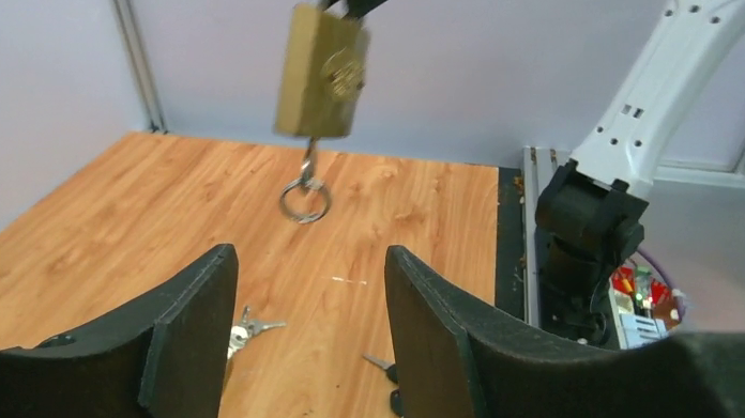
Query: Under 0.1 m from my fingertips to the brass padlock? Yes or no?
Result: Yes.
